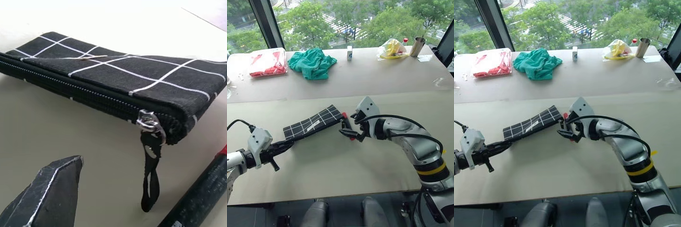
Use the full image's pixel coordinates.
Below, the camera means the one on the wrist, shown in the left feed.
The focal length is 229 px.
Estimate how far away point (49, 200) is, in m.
0.065
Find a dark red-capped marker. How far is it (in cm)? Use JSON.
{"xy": [199, 199], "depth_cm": 13.5}
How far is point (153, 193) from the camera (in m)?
0.140
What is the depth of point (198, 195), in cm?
13.7
